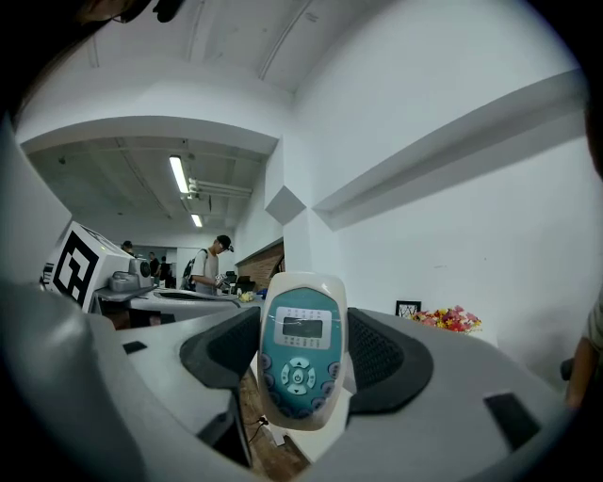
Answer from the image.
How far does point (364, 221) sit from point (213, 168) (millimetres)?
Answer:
3131 millimetres.
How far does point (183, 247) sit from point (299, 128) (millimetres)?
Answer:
5553 millimetres.
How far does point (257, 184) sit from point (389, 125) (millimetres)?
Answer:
2504 millimetres.
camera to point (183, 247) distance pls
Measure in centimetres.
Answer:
432 centimetres.
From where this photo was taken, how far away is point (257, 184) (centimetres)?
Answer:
255 centimetres.
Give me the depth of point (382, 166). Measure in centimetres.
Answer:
52 centimetres.
